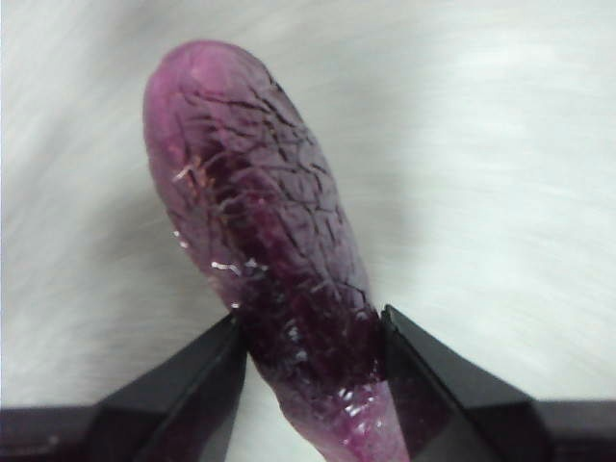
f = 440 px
I'd like the distance from the camera to the eggplant seen at column 265, row 242.
(A) 2.3 cm (B) 4.8 cm (C) 9.9 cm (D) 20.7 cm
C
The eggplant seen at column 265, row 242 from the spot at column 159, row 216, distance?
(A) 7.3 cm (B) 3.6 cm
A
Measure how much further back the spot at column 511, row 286 is relative to the spot at column 159, row 216.
(A) 6.7 cm (B) 3.1 cm
A
Straight-line distance, the spot at column 47, row 277 to the spot at column 178, row 161?
(A) 8.2 cm (B) 12.7 cm
A
Length of the straight line joining the spot at column 341, row 218 and the spot at column 177, row 155?
(A) 2.6 cm (B) 7.2 cm (C) 4.3 cm
C
